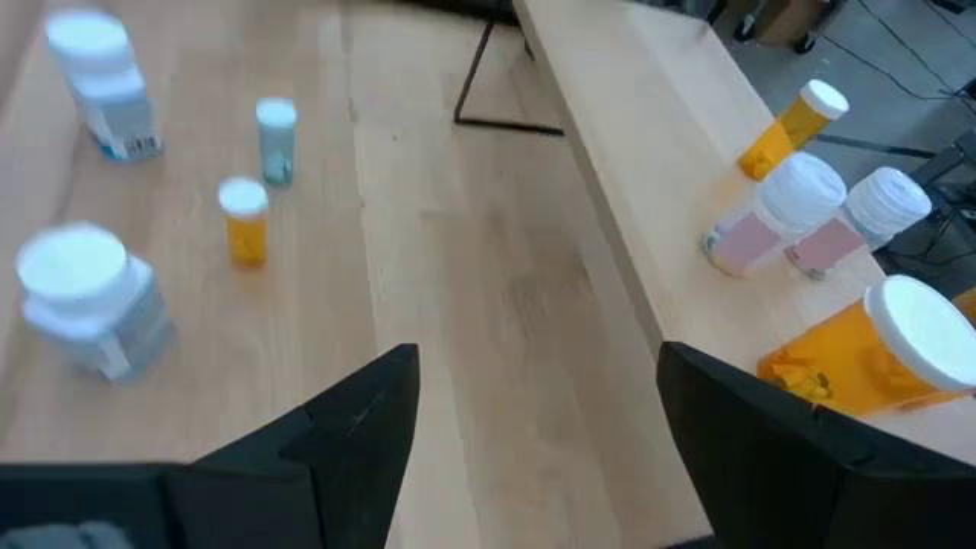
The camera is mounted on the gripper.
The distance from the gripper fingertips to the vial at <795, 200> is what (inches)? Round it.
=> Distance is 7 in.
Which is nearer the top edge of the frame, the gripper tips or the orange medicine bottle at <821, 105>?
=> The orange medicine bottle at <821, 105> is closer to the top edge than the gripper tips.
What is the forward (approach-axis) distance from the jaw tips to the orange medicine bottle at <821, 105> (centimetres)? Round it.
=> Close to 21 cm.
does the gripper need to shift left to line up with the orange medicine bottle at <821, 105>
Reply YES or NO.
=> NO
